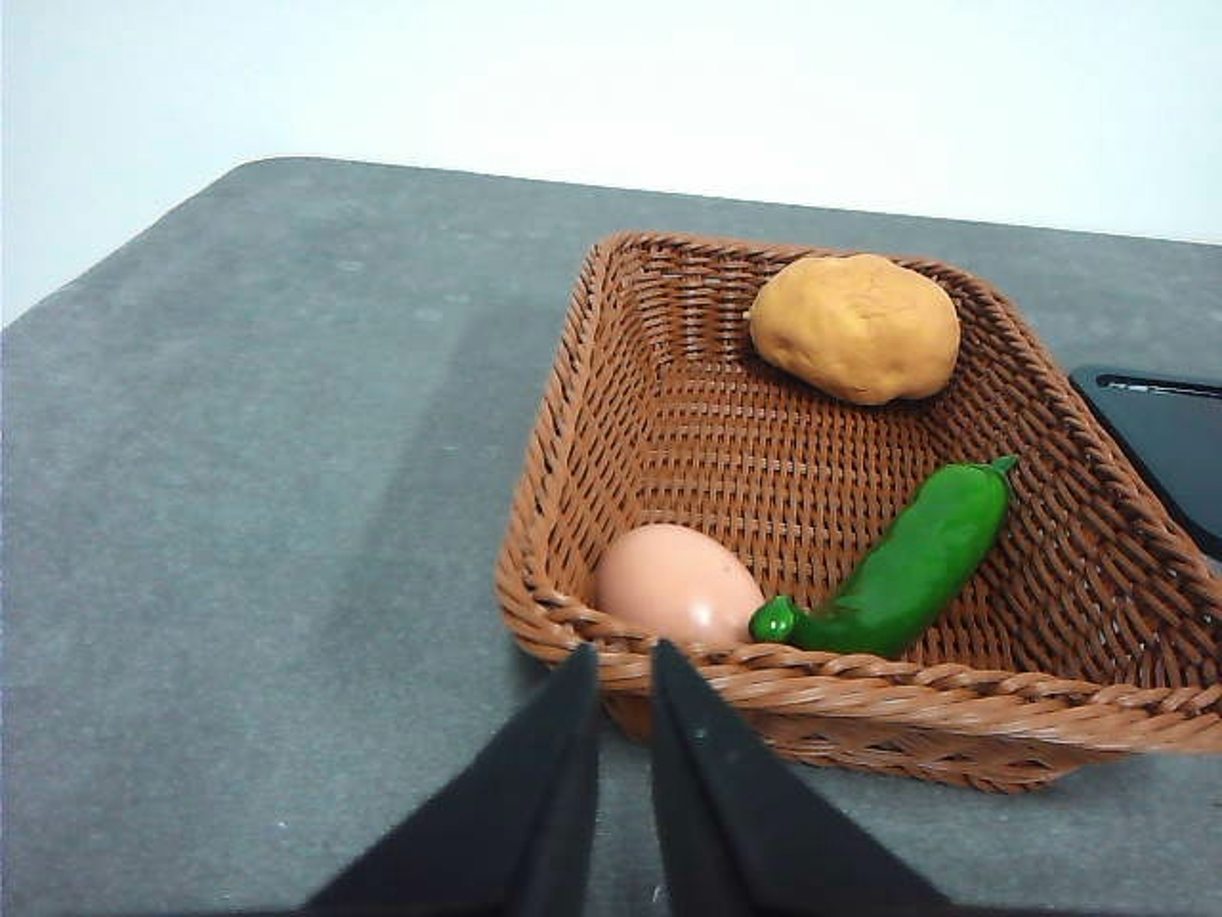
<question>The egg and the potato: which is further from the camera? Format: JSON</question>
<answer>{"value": "potato"}</answer>
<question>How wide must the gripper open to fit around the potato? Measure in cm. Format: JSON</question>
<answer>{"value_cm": 6.4}</answer>
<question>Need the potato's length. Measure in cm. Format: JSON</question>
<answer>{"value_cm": 9.1}</answer>
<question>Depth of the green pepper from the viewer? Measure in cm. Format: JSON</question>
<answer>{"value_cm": 27.3}</answer>
